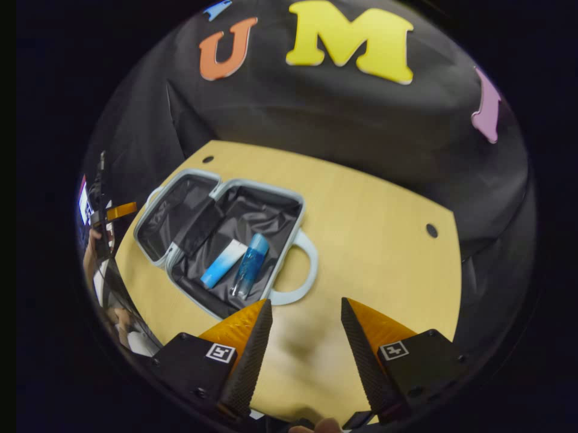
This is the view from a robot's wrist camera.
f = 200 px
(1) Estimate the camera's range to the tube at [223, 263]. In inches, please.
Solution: 13.1
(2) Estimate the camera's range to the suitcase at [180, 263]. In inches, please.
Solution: 13.2
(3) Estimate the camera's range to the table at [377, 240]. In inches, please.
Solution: 16.6
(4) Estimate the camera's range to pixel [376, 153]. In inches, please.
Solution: 22.8
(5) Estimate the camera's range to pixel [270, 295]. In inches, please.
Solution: 12.5
